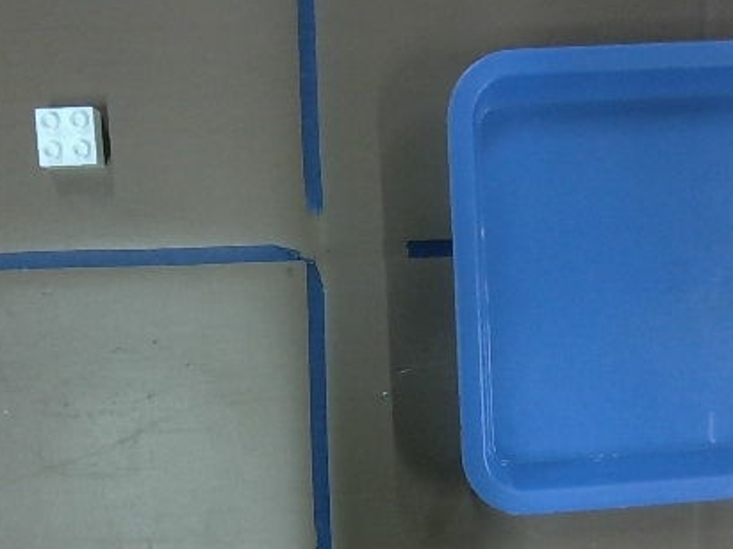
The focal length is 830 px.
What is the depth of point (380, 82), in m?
0.488
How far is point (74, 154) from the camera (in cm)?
46.4
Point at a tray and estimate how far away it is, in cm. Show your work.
Location: (683, 214)
Edge pixels: (679, 43), (697, 499)
Size in pixels = √((697 - 679)² + (499 - 43)²) = 456 px
Physical size ≈ 26.5 cm
Distance from the camera = focal length · physical size / size in pixels = 830 · 26.5 / 456 = 48.2 cm
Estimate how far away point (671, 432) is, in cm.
52.0
